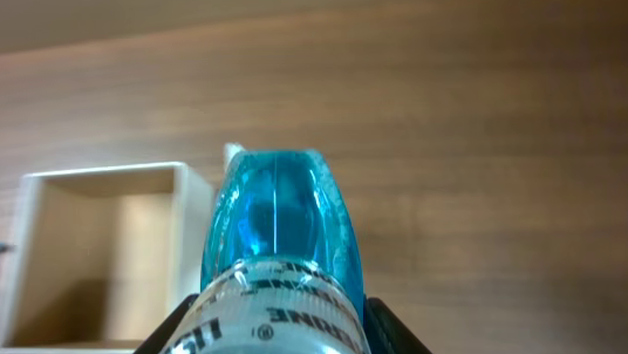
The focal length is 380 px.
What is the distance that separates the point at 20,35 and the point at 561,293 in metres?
0.822

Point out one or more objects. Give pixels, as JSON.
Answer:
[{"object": "bottle", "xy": [277, 256]}]

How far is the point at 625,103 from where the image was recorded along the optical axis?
477mm

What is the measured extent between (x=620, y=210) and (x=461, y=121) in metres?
0.195

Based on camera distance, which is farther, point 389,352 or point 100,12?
point 100,12

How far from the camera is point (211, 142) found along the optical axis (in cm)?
51.4

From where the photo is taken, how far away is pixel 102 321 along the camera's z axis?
17.83 inches

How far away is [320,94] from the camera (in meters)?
0.521

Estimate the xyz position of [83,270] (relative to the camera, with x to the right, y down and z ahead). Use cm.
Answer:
(-29.8, 12.0, 47.3)

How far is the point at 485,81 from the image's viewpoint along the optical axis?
1.652 feet

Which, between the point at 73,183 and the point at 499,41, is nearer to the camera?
the point at 73,183

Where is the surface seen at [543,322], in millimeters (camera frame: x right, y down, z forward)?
(239, 153, 411)

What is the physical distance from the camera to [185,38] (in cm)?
57.5

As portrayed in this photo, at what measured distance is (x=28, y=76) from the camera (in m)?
0.585

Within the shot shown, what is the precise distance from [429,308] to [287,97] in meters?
0.318

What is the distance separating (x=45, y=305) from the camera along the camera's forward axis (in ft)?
1.351

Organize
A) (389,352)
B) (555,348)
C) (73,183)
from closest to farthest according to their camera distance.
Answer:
(389,352)
(555,348)
(73,183)

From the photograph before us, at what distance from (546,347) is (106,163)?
1.903ft
